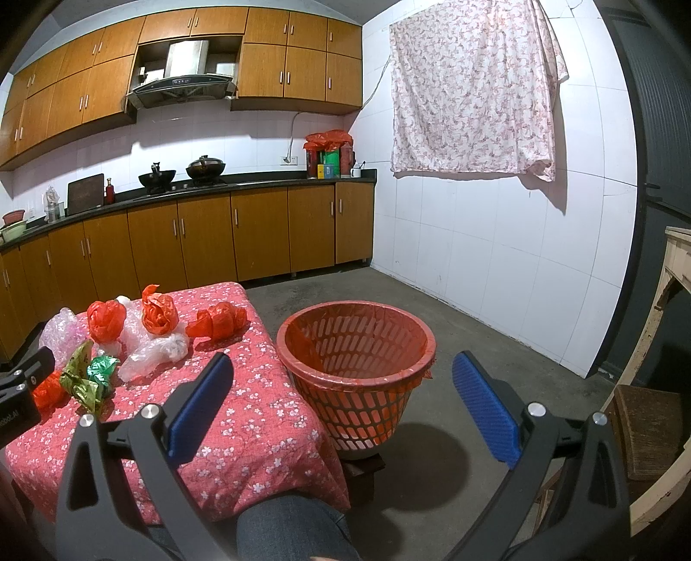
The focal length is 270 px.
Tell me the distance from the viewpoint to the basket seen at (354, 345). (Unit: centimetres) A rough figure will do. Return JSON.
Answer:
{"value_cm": 61}
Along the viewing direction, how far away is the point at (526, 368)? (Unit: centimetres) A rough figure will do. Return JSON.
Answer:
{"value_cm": 99}
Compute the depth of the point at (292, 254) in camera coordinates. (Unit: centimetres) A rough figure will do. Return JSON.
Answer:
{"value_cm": 199}
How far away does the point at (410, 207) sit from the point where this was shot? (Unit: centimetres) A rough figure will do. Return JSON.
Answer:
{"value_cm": 180}
